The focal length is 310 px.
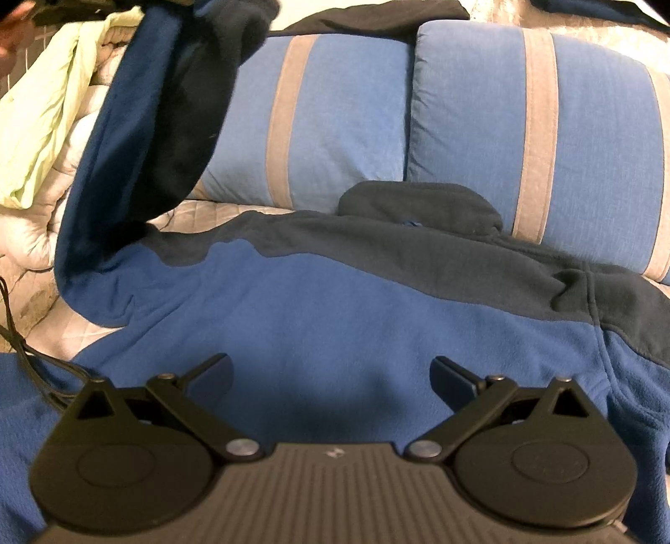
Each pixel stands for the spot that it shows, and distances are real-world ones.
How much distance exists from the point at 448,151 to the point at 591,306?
249 mm

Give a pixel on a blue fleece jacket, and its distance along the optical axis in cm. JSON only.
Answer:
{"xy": [335, 309], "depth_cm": 25.4}

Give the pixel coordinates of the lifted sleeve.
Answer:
(138, 138)

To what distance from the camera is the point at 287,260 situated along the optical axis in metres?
0.316

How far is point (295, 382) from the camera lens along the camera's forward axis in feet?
0.674

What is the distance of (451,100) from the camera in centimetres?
32.9

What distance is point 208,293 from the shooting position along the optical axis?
0.882 feet

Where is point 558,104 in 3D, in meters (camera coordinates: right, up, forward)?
(0.274, 0.221, 0.260)

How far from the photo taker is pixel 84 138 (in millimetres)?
429

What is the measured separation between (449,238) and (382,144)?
0.178m

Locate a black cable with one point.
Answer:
(25, 351)

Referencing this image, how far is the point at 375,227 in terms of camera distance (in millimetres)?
324

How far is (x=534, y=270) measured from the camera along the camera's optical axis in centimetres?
27.2

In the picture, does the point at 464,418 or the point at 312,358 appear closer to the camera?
the point at 464,418

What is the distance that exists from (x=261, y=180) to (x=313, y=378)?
36.8 centimetres

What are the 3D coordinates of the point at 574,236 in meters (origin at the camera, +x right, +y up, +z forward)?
(0.294, 0.060, 0.299)

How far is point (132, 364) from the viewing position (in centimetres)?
21.9

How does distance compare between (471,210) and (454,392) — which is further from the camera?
(471,210)

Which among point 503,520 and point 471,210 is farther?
point 471,210

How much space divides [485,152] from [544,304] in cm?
19.9
